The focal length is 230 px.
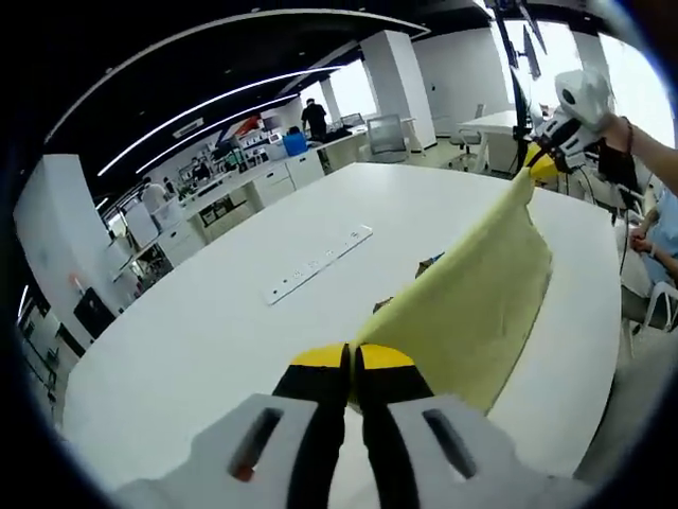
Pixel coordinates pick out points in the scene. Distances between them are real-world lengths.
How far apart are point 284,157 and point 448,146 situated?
321.5 cm

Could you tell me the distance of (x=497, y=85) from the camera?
274.7 cm

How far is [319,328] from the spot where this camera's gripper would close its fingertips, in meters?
0.236

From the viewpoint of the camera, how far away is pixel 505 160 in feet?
7.164

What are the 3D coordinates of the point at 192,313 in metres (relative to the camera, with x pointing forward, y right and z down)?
(0.464, -0.412, 0.168)

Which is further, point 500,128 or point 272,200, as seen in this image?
point 272,200

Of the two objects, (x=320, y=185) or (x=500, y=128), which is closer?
(x=320, y=185)

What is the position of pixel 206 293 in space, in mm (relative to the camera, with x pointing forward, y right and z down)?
(523, -398, 122)

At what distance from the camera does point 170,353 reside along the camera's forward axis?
1.165 ft

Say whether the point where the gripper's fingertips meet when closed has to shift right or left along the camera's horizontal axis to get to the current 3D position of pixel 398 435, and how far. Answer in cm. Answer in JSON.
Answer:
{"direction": "right", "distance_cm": 1.7}

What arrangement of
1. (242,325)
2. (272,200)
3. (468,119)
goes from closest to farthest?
(242,325)
(272,200)
(468,119)

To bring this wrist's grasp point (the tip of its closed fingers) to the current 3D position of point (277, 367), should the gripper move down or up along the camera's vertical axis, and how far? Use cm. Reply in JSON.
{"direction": "down", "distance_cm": 13.0}

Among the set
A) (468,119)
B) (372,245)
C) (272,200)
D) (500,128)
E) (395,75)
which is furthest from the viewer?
(468,119)

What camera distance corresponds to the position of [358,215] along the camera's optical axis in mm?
624

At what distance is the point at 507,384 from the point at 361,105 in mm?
6147

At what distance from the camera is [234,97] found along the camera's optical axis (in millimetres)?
4544

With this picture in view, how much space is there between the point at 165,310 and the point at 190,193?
4.862 m

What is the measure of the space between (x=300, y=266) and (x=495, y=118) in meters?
2.773

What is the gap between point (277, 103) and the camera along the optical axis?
592.1 cm

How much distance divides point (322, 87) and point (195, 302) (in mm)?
7070

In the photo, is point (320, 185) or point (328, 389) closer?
point (328, 389)

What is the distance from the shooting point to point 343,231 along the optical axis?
0.573 metres

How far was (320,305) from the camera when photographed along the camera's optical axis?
0.384m

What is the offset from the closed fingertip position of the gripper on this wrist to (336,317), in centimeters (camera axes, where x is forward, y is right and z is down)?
(22.8, -1.8, 6.0)

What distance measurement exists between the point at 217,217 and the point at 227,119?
11.625 ft

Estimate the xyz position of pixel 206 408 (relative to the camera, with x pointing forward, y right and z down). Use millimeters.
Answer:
(239, -235, 262)

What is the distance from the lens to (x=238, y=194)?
4.318 meters
